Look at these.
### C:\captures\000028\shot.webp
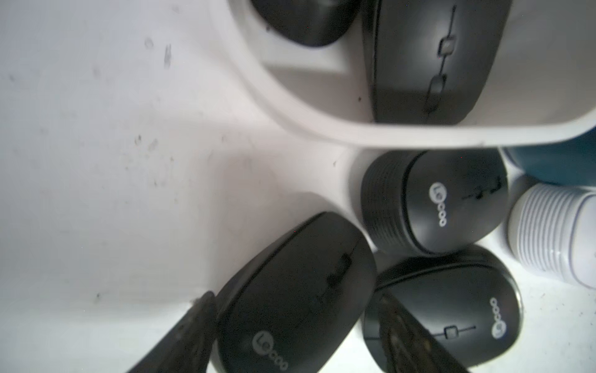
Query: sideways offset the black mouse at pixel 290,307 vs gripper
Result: Something like 0.1 inches to the left.
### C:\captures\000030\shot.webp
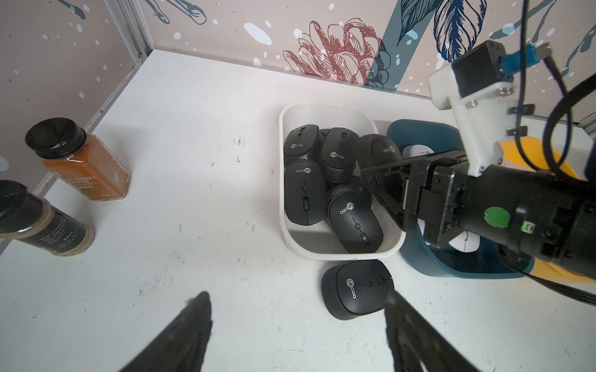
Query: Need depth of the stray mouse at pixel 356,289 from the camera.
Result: Close to 9.9 inches.
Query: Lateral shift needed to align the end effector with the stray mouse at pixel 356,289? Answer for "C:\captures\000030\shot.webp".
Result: 2.9 inches to the right.
